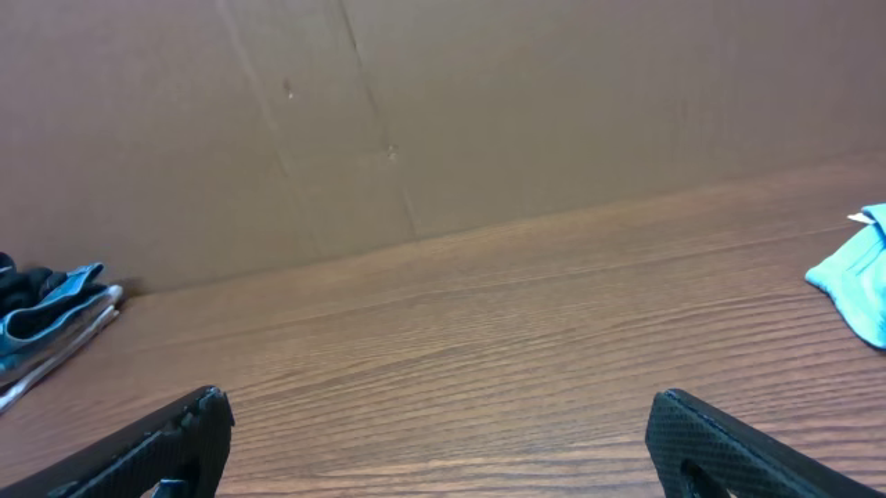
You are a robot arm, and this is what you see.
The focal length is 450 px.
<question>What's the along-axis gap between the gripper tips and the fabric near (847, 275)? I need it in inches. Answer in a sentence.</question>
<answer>That'd be 9.5 inches.</answer>
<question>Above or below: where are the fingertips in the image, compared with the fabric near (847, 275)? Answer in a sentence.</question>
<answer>The fingertips appear below the fabric near (847, 275) in the image.</answer>
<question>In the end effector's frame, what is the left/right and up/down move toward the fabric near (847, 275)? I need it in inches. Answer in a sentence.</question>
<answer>Move the gripper 12.7 inches to the right and 3.8 inches down.</answer>
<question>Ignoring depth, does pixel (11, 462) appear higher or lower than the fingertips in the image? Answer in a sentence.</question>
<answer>Pixel (11, 462) is lower in the image.</answer>
